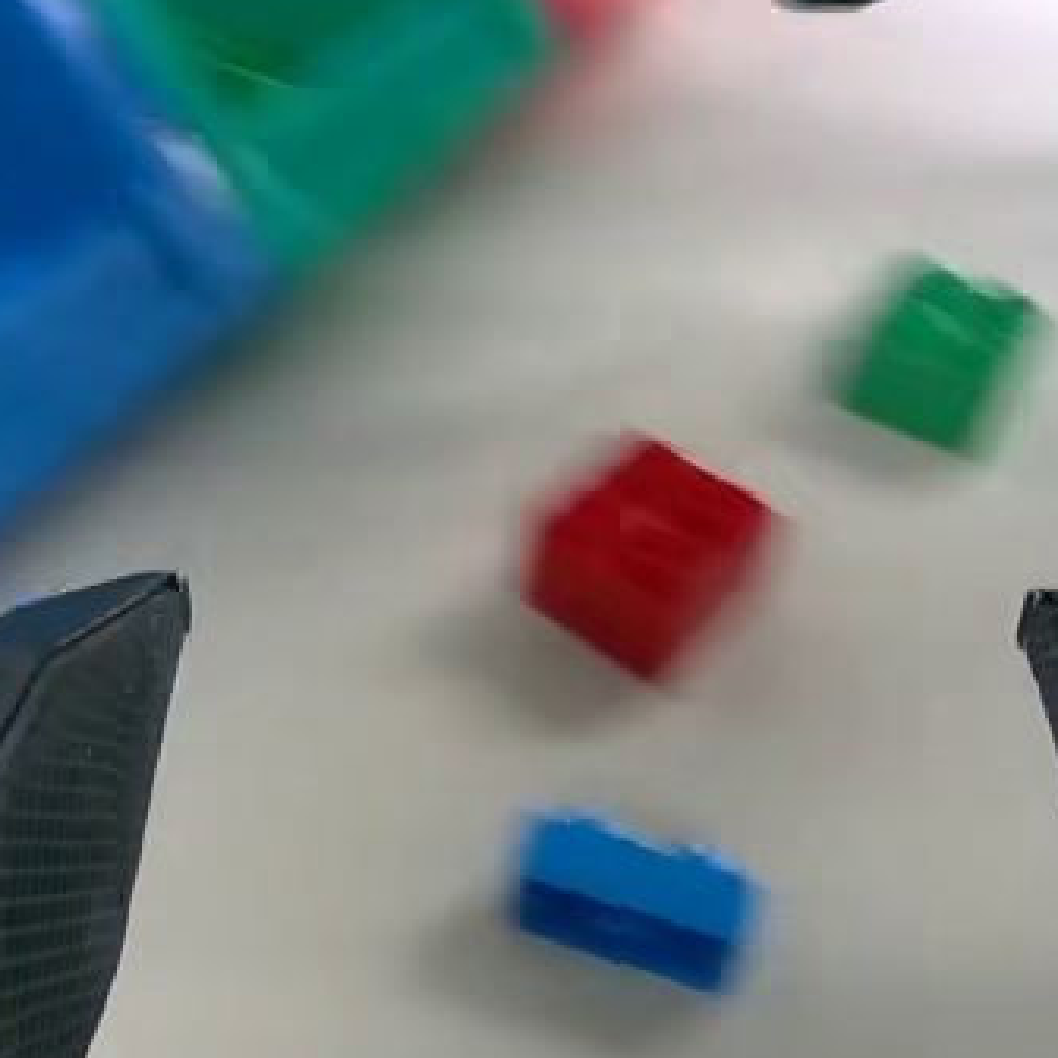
Q1. Measure longest side of the blue brick. Give it in cm.
A1. 3.1

Q2. I need the width of the blue brick. Give it in cm.
A2. 1.7

Q3. Distance of the blue brick from the lens in cm?
A3. 16.1

